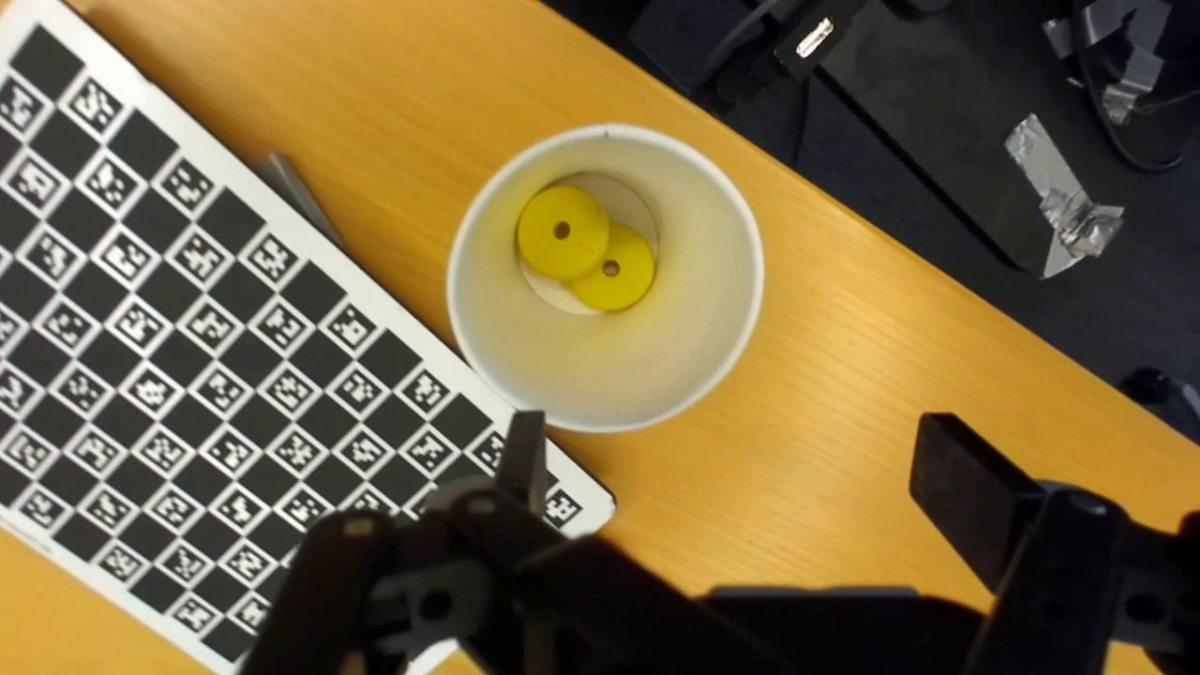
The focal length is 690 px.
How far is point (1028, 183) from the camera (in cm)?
35.8
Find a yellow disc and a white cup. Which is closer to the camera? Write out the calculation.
Yellow disc: at (564, 218), depth ≈ 27.0 cm
White cup: at (610, 368), depth ≈ 24.2 cm
Depths: 24.2 < 27.0
Answer: white cup
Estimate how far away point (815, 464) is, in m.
0.33
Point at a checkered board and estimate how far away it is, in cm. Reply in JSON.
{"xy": [235, 399], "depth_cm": 28.9}
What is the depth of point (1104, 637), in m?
0.08
